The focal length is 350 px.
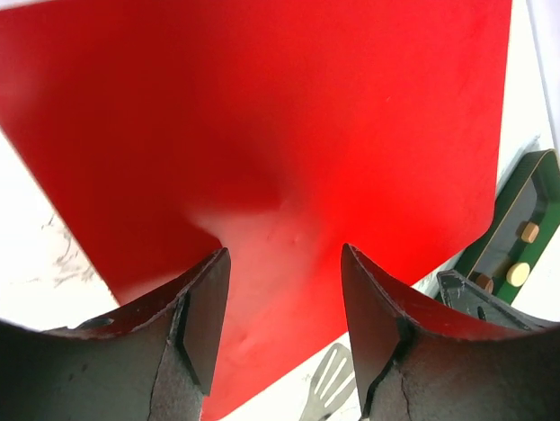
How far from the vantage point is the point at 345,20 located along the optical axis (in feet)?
0.479

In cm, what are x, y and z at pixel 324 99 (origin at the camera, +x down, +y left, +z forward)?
(-4.8, -1.9, 15.3)

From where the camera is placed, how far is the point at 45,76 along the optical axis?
0.102m

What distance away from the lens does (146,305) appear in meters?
0.088

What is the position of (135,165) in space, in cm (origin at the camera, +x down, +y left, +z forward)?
(-1.6, 5.0, 12.2)

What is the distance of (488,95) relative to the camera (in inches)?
8.27

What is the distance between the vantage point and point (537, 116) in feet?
1.370

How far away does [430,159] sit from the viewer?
203 mm

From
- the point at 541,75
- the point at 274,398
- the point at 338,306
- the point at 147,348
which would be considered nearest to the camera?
the point at 147,348

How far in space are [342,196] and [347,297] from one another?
0.059 meters

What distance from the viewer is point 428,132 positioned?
0.194 m

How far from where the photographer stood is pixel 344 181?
0.174m

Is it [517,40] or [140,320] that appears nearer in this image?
[140,320]

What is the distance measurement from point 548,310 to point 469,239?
0.650m

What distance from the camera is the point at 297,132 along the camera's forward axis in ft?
0.498

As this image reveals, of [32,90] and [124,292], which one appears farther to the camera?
[124,292]

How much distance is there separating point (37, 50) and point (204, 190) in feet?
0.217

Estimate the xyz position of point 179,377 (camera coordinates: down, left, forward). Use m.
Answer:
(0.040, 0.024, 0.084)

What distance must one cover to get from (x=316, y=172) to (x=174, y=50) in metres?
0.078

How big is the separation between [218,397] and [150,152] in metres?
0.130

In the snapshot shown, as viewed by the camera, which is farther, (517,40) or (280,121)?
(517,40)

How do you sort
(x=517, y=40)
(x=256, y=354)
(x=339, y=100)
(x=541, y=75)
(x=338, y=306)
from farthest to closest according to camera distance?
(x=541, y=75) > (x=517, y=40) > (x=338, y=306) > (x=256, y=354) > (x=339, y=100)

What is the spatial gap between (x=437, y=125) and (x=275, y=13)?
114 mm
